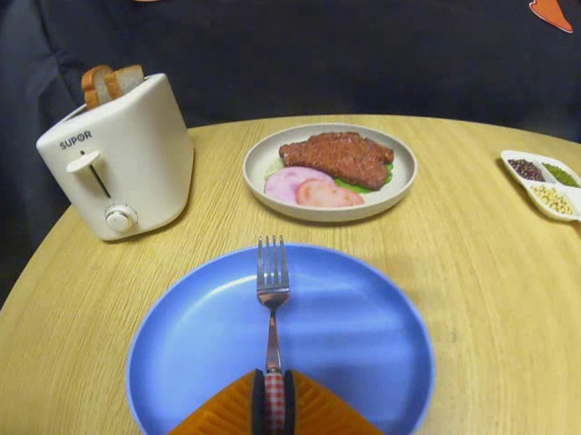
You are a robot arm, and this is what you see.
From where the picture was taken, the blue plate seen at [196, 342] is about 19.4 cm away.
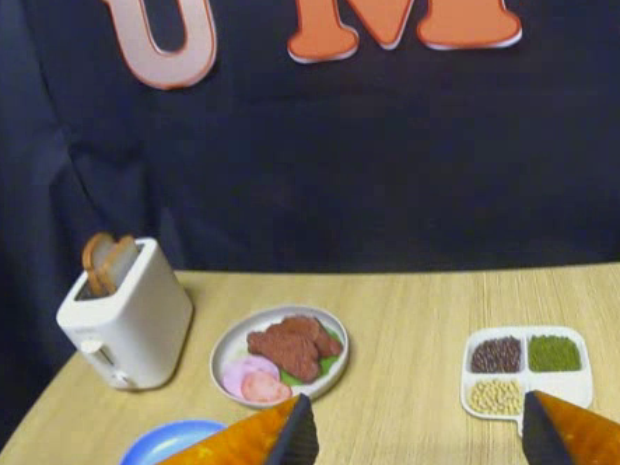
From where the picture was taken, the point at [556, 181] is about 62.6 cm away.
